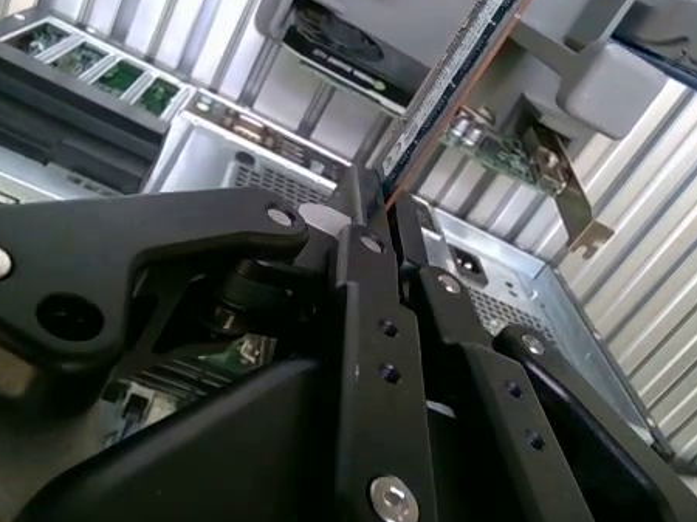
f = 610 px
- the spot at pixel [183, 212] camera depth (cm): 9.4
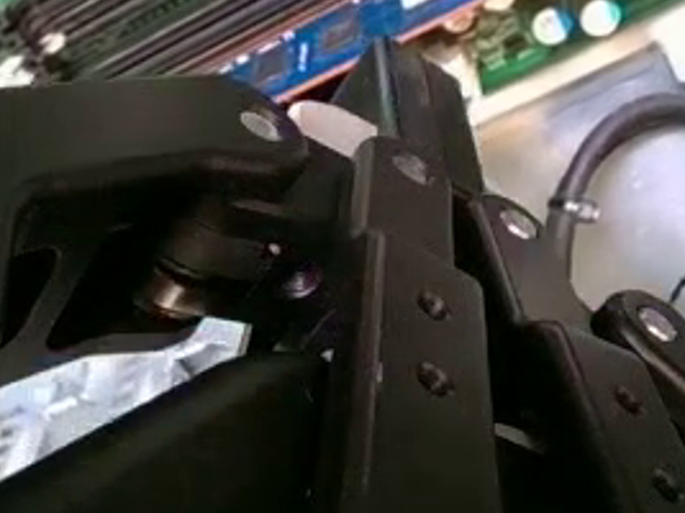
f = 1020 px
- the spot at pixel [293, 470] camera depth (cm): 7.8
